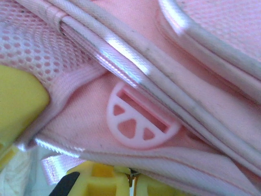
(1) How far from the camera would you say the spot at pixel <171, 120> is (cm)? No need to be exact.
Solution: 7 cm
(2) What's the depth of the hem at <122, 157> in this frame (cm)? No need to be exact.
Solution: 7 cm
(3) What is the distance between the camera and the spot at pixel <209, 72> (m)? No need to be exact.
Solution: 0.08 m
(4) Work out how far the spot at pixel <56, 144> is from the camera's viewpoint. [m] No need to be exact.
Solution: 0.07 m
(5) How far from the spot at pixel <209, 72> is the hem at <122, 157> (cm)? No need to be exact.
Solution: 6 cm
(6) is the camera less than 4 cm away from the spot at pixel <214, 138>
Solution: no
